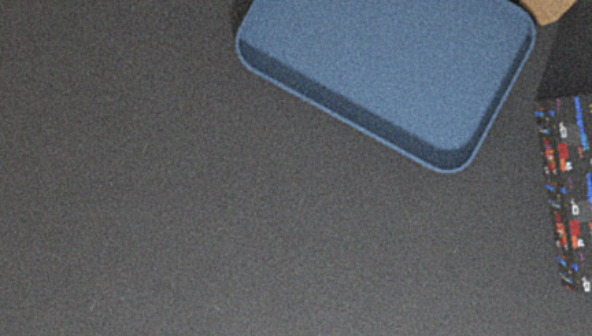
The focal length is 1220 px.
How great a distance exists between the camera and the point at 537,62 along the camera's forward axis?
1.254 m

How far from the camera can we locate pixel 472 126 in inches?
49.22

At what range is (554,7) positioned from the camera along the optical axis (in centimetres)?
119.3

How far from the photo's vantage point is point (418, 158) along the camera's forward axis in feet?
4.098

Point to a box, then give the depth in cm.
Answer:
(589, 192), 118.8 cm

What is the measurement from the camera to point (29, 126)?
1236mm

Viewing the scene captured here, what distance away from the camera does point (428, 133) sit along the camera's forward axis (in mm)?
1249

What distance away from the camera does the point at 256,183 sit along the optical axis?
1246 mm

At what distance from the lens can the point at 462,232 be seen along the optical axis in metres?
1.256
